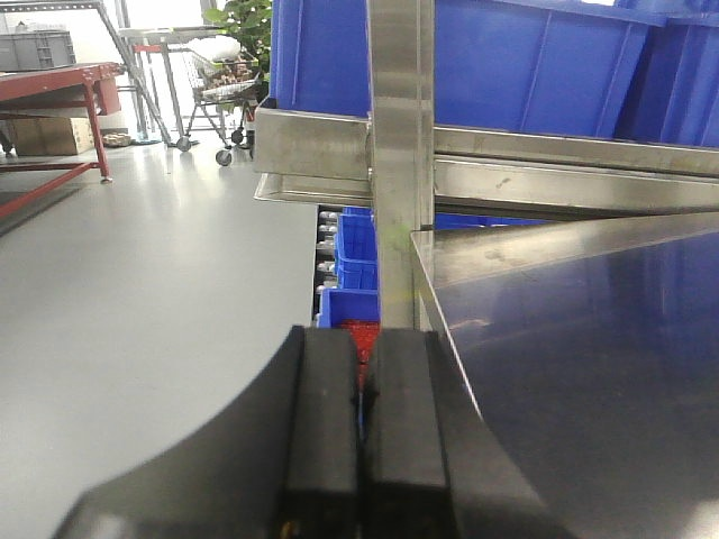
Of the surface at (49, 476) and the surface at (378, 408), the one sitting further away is the surface at (49, 476).
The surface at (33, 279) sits 2205mm from the camera.
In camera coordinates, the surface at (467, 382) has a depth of 340mm.
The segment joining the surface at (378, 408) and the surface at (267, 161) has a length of 523mm.
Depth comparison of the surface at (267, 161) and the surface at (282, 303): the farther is the surface at (282, 303).
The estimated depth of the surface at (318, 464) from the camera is 75mm.
